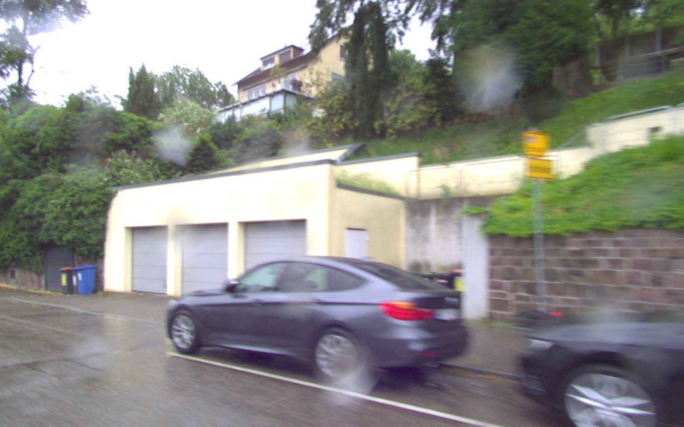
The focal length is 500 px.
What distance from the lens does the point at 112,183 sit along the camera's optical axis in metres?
18.2

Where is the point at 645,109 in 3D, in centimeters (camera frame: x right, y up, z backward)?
(697, 232, -1228)

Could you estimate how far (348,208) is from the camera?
43.3 feet

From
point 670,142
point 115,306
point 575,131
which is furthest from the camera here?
point 575,131

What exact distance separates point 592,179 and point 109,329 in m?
15.9

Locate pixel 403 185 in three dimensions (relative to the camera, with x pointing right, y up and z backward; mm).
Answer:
(2000, 903, -16841)

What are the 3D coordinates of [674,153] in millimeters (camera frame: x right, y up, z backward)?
(6446, 1111, -10364)

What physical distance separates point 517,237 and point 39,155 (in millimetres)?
20694

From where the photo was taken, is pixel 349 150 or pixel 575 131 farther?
pixel 349 150

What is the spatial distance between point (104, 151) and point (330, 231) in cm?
1236

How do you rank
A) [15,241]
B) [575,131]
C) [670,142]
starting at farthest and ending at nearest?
[15,241], [575,131], [670,142]

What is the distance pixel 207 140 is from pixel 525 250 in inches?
600

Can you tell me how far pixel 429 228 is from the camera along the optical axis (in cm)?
1517

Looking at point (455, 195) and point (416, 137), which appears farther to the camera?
point (416, 137)

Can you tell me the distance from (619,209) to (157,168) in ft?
51.9

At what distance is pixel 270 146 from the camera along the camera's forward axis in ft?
78.1

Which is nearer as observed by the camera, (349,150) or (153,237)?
(153,237)

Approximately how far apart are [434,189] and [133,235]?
35.2 ft

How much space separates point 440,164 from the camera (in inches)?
644

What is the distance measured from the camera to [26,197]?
19.8 metres

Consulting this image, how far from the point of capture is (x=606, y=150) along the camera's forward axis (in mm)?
11590

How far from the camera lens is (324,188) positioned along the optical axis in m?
12.5

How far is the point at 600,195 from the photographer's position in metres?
10.0
